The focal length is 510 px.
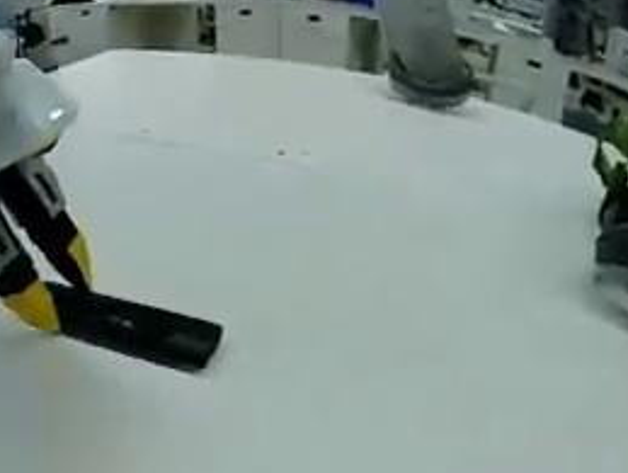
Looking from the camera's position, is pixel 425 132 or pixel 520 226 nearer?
pixel 520 226

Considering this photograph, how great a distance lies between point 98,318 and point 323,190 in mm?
304

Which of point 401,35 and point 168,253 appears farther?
point 401,35

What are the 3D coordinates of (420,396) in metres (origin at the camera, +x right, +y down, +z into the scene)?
(0.074, 0.101, 0.321)

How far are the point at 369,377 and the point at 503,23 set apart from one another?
10.138 feet

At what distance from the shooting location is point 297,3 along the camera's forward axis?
2635mm

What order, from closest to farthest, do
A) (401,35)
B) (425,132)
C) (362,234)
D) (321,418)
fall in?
(321,418)
(362,234)
(425,132)
(401,35)

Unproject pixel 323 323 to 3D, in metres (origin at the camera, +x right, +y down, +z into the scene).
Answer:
(0.008, 0.063, 0.372)

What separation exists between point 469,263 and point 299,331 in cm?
19.9

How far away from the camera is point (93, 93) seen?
2.899 feet

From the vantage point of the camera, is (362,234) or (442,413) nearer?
(442,413)

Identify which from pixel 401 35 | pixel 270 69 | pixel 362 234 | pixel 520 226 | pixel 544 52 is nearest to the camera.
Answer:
pixel 362 234

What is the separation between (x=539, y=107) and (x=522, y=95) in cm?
11.3

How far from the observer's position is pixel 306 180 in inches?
23.00

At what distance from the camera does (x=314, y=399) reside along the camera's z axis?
0.31 m

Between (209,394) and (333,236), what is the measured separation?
0.726 ft

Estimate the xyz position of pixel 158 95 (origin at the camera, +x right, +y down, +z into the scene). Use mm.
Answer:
(-260, -257, 857)

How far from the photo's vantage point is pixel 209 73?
101.2 cm

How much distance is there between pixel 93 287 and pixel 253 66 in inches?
32.86

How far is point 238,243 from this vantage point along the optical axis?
45.2 centimetres

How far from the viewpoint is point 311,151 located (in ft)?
2.17

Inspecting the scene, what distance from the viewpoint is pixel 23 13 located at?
3037mm

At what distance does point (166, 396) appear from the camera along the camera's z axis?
293 millimetres
